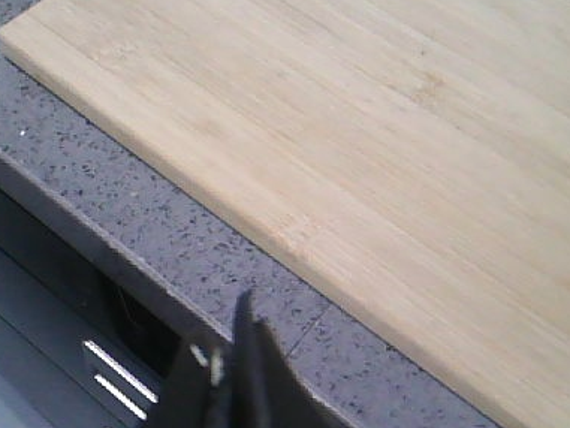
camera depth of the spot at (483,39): 40cm
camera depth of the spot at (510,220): 34cm
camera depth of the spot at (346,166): 35cm
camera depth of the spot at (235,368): 10cm
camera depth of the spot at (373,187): 34cm
